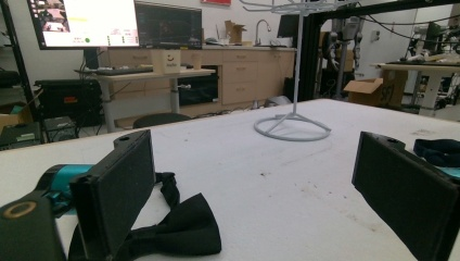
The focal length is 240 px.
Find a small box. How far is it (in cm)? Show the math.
Location: (165, 57)
Endpoints: (152, 61), (180, 61)
Size in the image = 180 - 152 = 28 px
Actual size ≈ 18.2 cm
Depth = focal length * actual size / size in the image = 240 * 18.2 / 28 = 156.0 cm
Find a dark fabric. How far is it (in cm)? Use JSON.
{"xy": [439, 150], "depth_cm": 30.5}
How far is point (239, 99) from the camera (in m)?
3.19
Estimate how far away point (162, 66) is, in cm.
147.5
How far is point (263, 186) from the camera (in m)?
0.25
